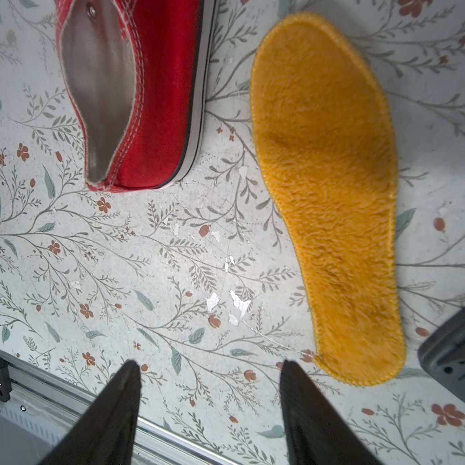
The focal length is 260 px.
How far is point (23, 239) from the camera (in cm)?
29.9
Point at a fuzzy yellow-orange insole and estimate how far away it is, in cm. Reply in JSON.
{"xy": [323, 136], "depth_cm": 16.4}
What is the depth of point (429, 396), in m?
0.190
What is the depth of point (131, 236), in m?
0.245
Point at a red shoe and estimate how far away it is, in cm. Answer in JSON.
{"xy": [132, 47], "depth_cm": 13.9}
